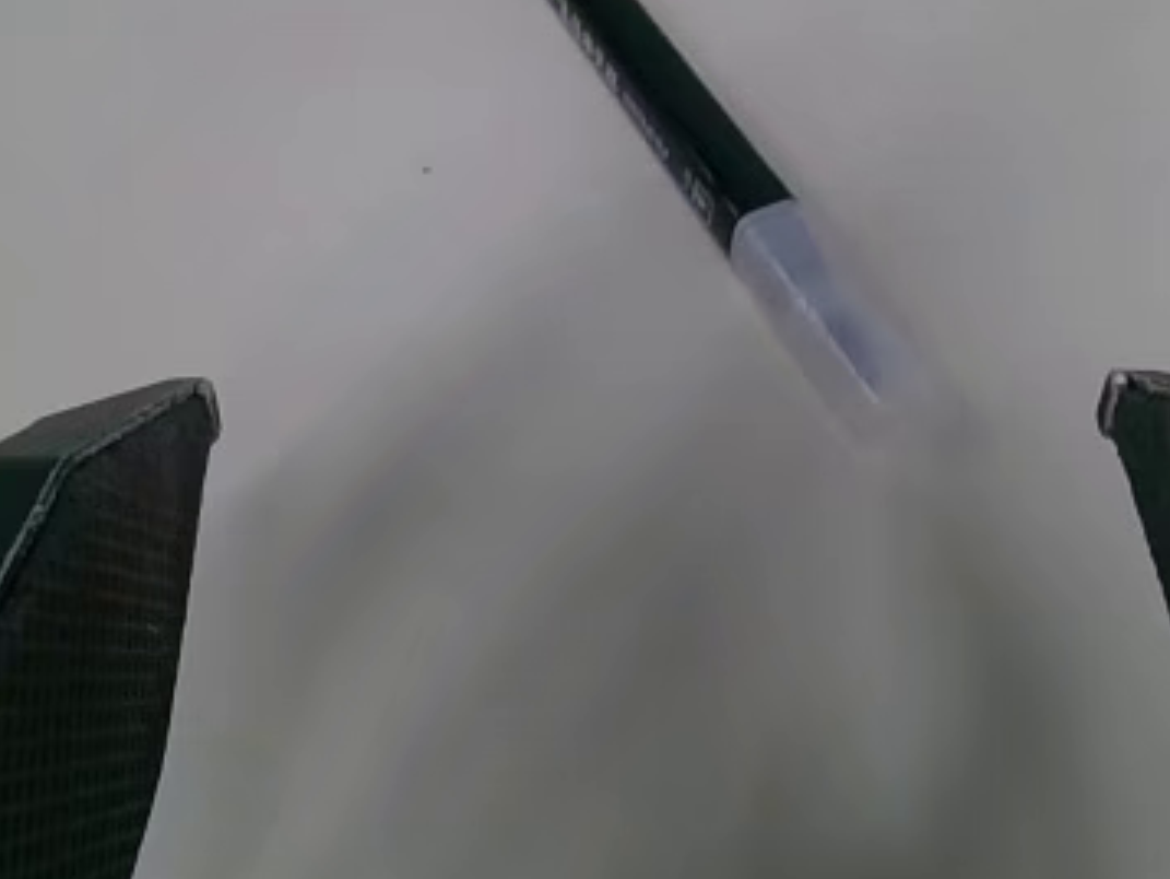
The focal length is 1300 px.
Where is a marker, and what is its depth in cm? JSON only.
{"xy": [840, 342], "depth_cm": 14.9}
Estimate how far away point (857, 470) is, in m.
0.145
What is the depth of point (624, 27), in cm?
17.3
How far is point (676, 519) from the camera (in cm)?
14.5
